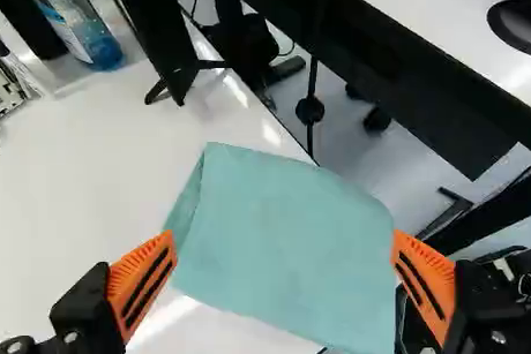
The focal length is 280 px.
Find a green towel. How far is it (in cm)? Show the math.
Pixel: (285, 246)
Opposite edges: (174, 205), (395, 281)
Size in pixels = √((395 - 174)² + (281 - 205)²) = 234 px
Real size ≈ 27.4 cm
Depth = focal length · real size / size in pixels = 280 · 27.4 / 234 = 32.8 cm
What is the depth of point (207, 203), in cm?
34.3
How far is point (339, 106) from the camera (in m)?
1.44
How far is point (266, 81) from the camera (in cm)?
151.0
